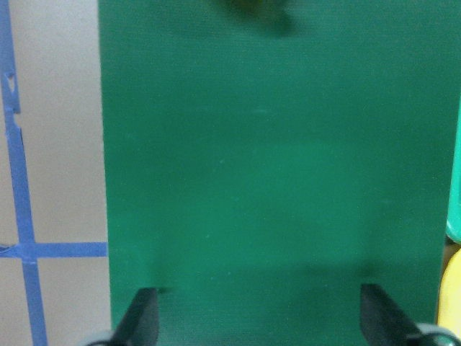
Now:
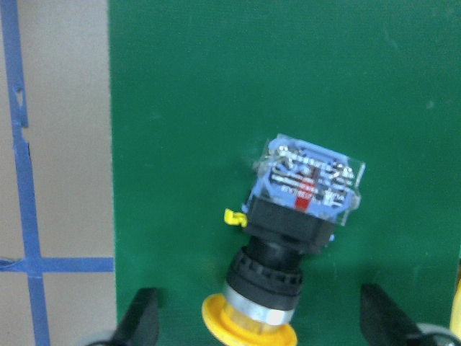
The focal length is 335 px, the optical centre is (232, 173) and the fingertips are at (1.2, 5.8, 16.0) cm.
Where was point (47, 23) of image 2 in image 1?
[38, 7]
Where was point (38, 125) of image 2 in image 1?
[31, 111]
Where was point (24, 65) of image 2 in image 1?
[15, 50]
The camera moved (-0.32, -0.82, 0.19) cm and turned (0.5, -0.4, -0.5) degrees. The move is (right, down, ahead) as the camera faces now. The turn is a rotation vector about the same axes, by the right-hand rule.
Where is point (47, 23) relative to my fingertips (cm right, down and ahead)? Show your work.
In image 1: (38, 7)
Lens distortion: small
Corrected for the turn = (38, 7) rotated by (-0.5, 0.4, 0.5) degrees = (43, 10)
Shift in y = 10 - 23 = -13 px
Pixels from centre = 10 - 173 = -163 px
Depth = (focal length * move down - pixels from centre * move ahead) / shift = (335 * (-0.82) - (-163) * 0.19) / (-13) = (-274.7 - (-30.97)) / (-13) = -243.73 / (-13) = 18.7 cm
Right of the camera = (x - centre x) * depth / focal length = (47 - 232) * 18.7 / 335 = -10.3 cm
Down from the camera = (y - centre y) * depth / focal length = (23 - 173) * 18.7 / 335 = -8.4 cm
Offset = (right, down, depth) - fingertips = (-10.3, -8.4, 18.7) - (1.2, 5.8, 16.0) = (-11.5, -14.2, 2.7) cm
Would closing now pinch that exact spot? no
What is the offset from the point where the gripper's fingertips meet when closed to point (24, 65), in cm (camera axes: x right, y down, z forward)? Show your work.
In image 1: (15, 50)
Lens distortion: small
Corrected for the turn = (15, 50) rotated by (-0.5, 0.4, 0.5) degrees = (20, 52)
Shift in y = 52 - 65 = -13 px
Pixels from centre = 52 - 173 = -121 px
Depth = (focal length * move down - pixels from centre * move ahead) / shift = (335 * (-0.82) - (-121) * 0.19) / (-13) = (-274.7 - (-22.99)) / (-13) = -251.71 / (-13) = 19.4 cm
Right of the camera = (x - centre x) * depth / focal length = (24 - 232) * 19.4 / 335 = -12.0 cm
Down from the camera = (y - centre y) * depth / focal length = (65 - 173) * 19.4 / 335 = -6.3 cm
Offset = (right, down, depth) - fingertips = (-12.0, -6.3, 19.4) - (1.2, 5.8, 16.0) = (-13.2, -12.1, 3.4) cm
Would closing now pinch that exact spot? no
